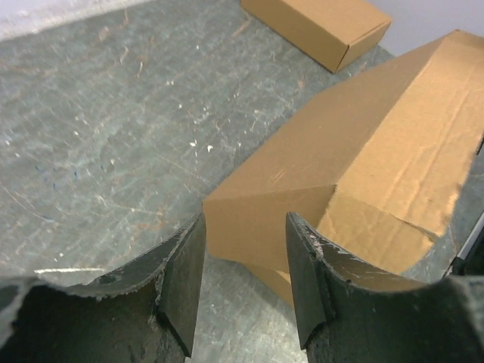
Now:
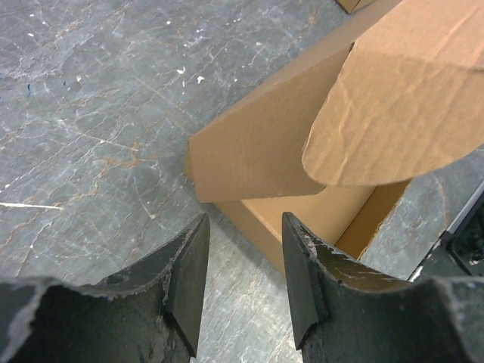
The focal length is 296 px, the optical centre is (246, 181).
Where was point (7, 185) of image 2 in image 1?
[61, 254]
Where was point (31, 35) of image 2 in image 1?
[76, 133]
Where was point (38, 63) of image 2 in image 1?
[81, 153]
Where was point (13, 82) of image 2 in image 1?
[64, 172]
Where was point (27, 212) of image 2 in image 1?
[77, 275]
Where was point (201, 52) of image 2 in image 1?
[209, 126]
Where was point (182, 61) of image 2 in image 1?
[194, 135]
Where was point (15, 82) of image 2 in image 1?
[66, 171]
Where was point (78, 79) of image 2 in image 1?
[112, 162]
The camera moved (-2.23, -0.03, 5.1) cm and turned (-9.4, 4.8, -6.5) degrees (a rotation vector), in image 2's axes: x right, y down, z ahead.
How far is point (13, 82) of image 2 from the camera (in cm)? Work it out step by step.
In image 1: (64, 172)
Lens distortion: small
Corrected for the turn = (64, 172) rotated by (9.4, -4.8, 6.5) degrees = (28, 97)
Parallax in x = 28 − 13 = 15 px
Pixels from centre = 28 − 246 = -218 px
Depth = (focal length × move right − pixels from centre × move ahead) ÷ parallax = (296 × (-2.23) − (-218) × 5.1) ÷ 15 = (-660.08 − (-1111.8)) ÷ 15 = 451.72 ÷ 15 = 30.1 cm
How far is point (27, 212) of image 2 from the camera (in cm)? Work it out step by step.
In image 1: (77, 275)
Lens distortion: small
Corrected for the turn = (77, 275) rotated by (9.4, -4.8, 6.5) degrees = (42, 206)
Parallax in x = 42 − 27 = 15 px
Pixels from centre = 42 − 246 = -204 px
Depth = (focal length × move right − pixels from centre × move ahead) ÷ parallax = (296 × (-2.23) − (-204) × 5.1) ÷ 15 = (-660.08 − (-1040.4)) ÷ 15 = 380.32 ÷ 15 = 25.4 cm
